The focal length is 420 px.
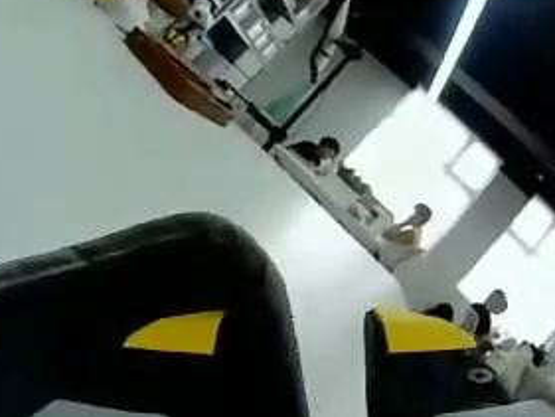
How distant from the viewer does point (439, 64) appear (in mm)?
4337

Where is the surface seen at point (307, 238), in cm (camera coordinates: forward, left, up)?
(81.3, -5.7, -5.8)

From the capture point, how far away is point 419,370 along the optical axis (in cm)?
8.2

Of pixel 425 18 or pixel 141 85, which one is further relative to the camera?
pixel 425 18

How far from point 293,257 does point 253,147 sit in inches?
36.42

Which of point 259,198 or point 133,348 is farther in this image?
point 259,198

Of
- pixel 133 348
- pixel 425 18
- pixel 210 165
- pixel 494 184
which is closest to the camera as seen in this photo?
pixel 133 348

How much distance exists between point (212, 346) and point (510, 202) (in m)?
5.92

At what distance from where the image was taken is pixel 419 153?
205.18 inches

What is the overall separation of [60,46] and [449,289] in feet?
18.19

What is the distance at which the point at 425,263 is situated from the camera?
5228 millimetres

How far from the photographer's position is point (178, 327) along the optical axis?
10.7 cm

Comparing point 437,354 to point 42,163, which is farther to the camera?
point 42,163

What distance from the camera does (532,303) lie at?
4953 millimetres

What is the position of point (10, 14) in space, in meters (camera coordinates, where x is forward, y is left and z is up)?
(0.364, 0.307, 0.200)

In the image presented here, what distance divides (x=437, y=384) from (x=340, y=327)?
432mm

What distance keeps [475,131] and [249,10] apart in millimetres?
3414

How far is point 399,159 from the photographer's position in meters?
5.22

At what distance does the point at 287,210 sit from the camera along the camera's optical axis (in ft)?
3.02

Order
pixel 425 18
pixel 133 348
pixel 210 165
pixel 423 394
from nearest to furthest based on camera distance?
pixel 423 394 → pixel 133 348 → pixel 210 165 → pixel 425 18

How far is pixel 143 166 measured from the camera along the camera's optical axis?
1.320 feet

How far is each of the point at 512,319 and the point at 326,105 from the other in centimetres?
390.5

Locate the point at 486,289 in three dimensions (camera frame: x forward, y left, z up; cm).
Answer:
(510.9, -278.5, -120.5)
